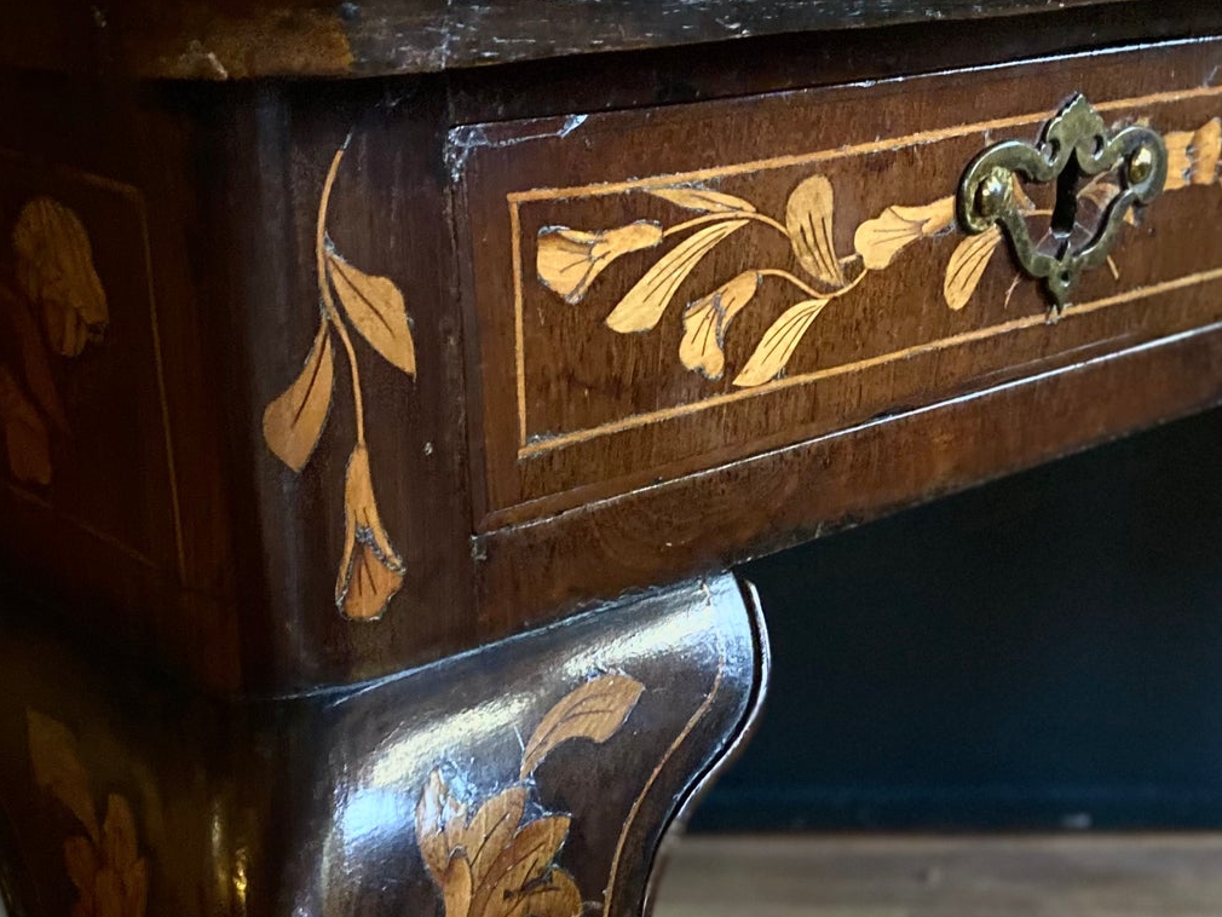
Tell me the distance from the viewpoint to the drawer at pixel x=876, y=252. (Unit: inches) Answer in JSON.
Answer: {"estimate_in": 31.4}
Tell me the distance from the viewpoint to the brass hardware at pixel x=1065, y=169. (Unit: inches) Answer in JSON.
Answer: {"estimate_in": 33.4}
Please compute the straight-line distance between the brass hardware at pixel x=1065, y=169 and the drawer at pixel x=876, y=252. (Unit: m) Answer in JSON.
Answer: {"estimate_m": 0.084}
